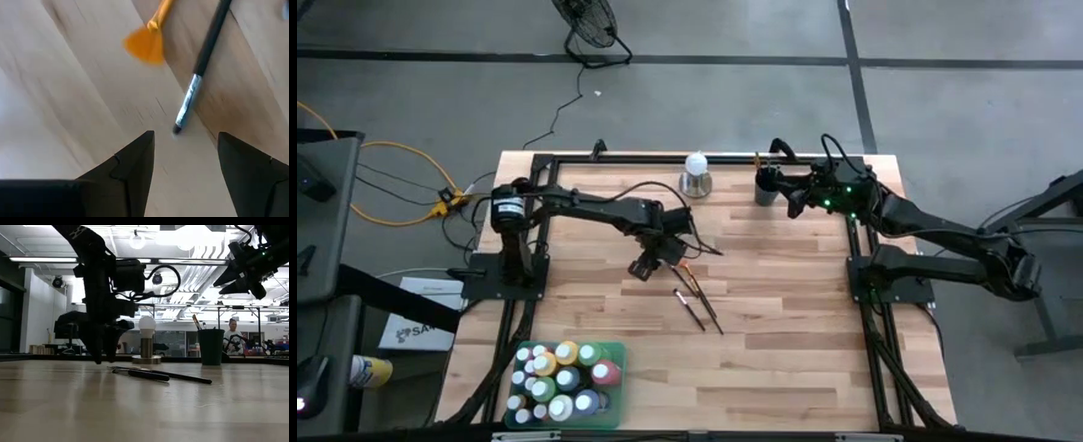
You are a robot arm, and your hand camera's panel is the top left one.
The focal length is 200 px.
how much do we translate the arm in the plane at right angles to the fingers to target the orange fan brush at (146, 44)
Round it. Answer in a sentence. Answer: Jog 2 centimetres left and 5 centimetres up.
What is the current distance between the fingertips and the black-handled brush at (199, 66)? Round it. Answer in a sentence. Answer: I'd put it at 4 centimetres.
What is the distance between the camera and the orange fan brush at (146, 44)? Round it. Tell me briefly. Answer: Approximately 11 centimetres.
